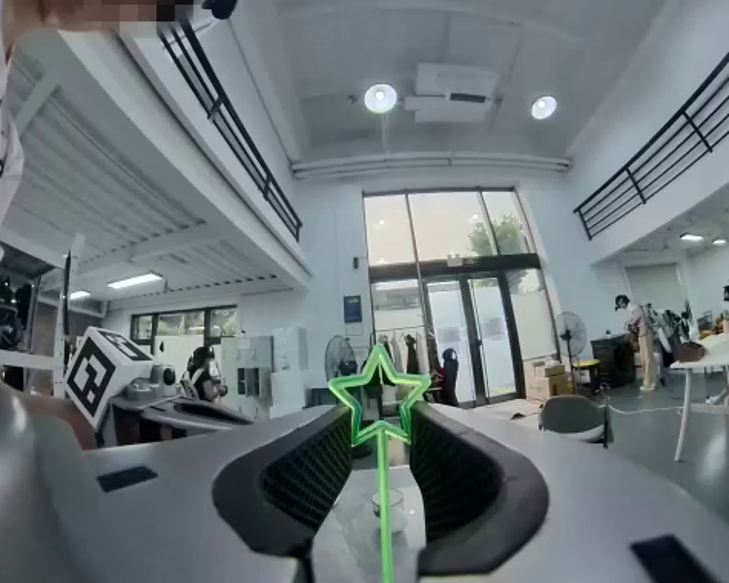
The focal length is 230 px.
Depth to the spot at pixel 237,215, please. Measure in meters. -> 2.0
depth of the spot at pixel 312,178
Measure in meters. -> 4.3
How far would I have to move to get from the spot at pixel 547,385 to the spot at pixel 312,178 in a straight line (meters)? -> 5.5
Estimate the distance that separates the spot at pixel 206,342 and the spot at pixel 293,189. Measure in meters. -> 3.3
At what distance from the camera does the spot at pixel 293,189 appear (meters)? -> 4.2
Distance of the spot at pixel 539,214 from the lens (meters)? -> 3.9
